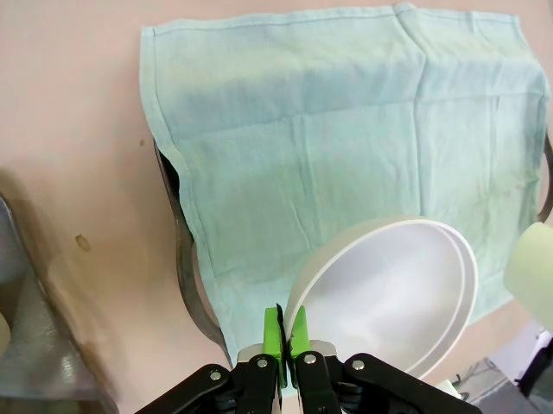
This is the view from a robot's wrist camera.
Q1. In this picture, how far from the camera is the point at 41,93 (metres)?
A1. 0.180 m

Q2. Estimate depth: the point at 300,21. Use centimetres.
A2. 20.2 cm

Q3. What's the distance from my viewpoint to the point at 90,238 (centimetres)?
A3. 22.4 cm

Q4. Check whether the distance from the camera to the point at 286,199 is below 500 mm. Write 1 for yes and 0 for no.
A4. 1

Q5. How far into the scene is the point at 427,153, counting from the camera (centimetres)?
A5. 24.6 cm

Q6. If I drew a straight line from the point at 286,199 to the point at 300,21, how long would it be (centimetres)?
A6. 13.7 cm

